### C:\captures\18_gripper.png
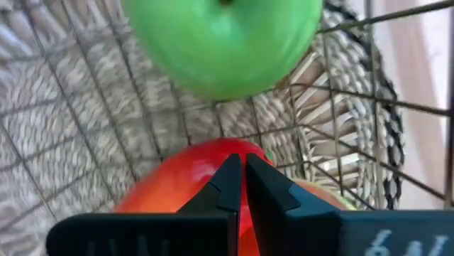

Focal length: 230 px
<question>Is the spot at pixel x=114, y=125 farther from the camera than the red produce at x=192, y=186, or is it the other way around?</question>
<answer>spot at pixel x=114, y=125</answer>
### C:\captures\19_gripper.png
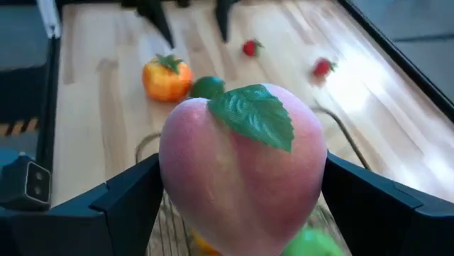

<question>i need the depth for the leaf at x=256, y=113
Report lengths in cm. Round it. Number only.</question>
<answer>8</answer>
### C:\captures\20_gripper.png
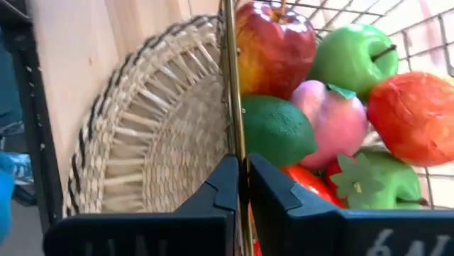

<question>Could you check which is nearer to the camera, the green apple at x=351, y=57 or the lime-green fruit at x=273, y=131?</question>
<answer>lime-green fruit</answer>
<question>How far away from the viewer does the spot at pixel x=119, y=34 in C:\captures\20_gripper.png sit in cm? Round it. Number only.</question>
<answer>24</answer>
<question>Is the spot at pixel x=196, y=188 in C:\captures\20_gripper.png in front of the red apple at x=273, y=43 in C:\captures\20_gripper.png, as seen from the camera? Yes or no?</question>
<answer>No</answer>
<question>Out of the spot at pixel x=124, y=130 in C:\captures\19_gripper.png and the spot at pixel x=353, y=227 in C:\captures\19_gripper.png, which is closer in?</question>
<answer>spot at pixel x=353, y=227 in C:\captures\19_gripper.png</answer>
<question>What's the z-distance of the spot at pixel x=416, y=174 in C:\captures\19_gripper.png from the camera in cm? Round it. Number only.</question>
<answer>39</answer>
